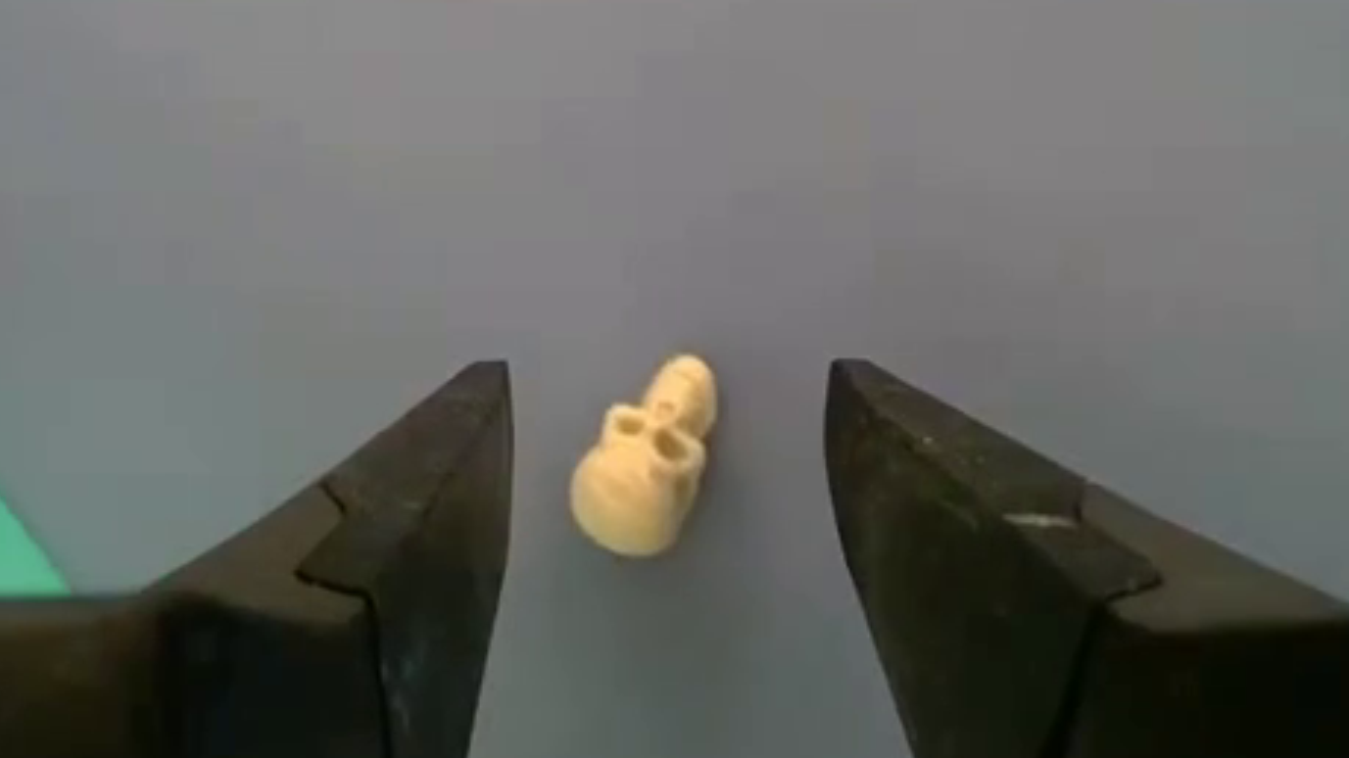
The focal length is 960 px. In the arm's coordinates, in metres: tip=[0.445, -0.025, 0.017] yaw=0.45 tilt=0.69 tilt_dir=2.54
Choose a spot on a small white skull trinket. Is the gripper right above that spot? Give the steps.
Small white skull trinket: pixel (648, 465)
Spot straight below the gripper: (704, 419)
Gap right in the image ≈ -0.006 m
Gap up in the image ≈ -0.006 m
Image right, in the arm's axes = (cos(yaw), sin(yaw)) = (cos(0.45), sin(0.45)) = (0.900, 0.435)
Image up, in the arm's axes = (-sin(yaw), cos(yaw)) = (-0.435, 0.900)
Move = gap right * image right + gap up * image up = -0.006 * (0.900, 0.435) + (-0.006) * (-0.435, 0.900) = (-0.003, -0.008) m
Target = tip + move = (0.445, -0.025) + (-0.003, -0.008) = (0.442, -0.033) m
Distance to move = sqrt((-0.003)^2 + (-0.008)^2) = 0.009 m
Lined up (within 0.02 m)? 0.009 < 0.02, so yes
